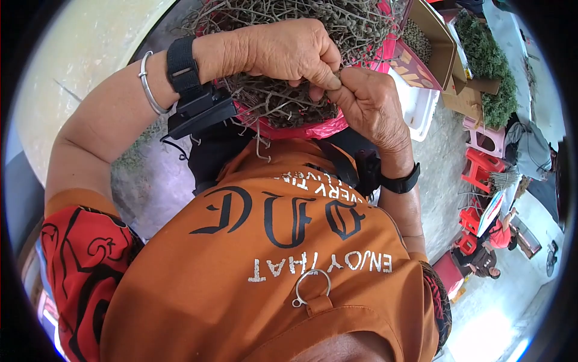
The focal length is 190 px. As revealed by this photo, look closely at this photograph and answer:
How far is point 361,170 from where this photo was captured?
265mm

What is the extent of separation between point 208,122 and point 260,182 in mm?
78

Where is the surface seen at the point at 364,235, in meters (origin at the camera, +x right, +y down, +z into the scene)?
(0.073, 0.049, 0.160)

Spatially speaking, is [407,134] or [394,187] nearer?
[407,134]

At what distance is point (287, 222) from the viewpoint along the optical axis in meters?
0.16

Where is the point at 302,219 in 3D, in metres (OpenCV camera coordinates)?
(0.013, 0.032, 0.165)

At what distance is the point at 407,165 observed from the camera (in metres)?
0.20

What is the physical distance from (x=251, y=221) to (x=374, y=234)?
11.6 centimetres

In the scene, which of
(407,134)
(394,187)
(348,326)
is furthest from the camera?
(394,187)

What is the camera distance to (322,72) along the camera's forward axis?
154 mm

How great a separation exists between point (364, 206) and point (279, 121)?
0.17 metres

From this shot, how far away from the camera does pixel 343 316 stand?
93 millimetres

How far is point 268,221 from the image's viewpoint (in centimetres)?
14.8

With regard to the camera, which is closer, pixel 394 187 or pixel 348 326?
pixel 348 326

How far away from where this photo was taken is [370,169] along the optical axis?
24.5cm

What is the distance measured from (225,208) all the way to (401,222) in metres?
0.24

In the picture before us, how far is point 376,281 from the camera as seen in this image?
126 millimetres

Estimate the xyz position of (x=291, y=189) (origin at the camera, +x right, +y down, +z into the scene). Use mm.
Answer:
(4, 6, 191)

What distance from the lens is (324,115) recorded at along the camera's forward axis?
0.25 m

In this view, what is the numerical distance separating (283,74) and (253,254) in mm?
151

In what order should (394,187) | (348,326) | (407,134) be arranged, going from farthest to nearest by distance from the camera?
(394,187) > (407,134) > (348,326)

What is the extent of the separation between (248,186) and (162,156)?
918 mm
